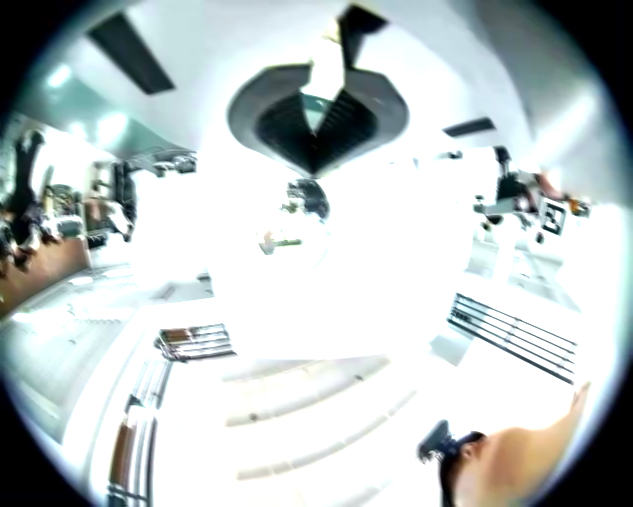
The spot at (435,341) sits 3.66m from the camera.
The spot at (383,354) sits 4.54m from the camera.
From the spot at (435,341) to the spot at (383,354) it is 1.90m.
